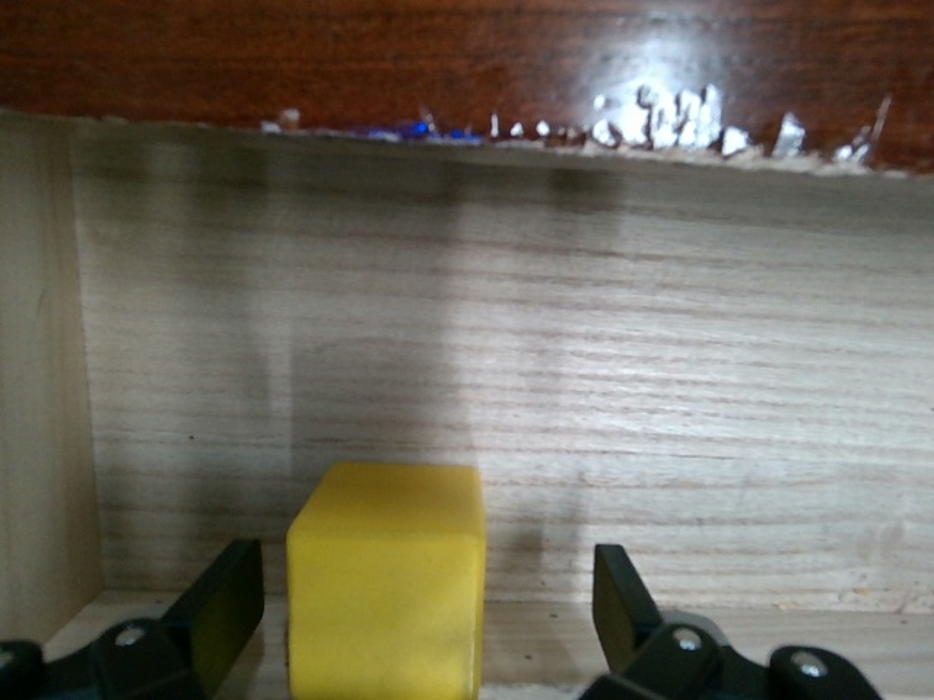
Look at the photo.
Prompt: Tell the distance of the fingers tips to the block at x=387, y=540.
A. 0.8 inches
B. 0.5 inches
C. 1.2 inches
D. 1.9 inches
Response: C.

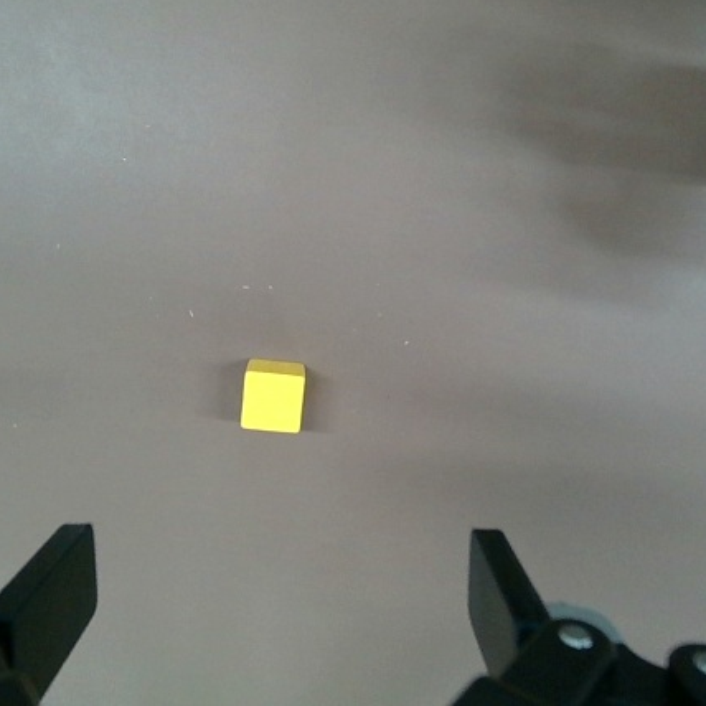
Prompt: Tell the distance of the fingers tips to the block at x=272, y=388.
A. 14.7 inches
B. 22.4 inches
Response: A.

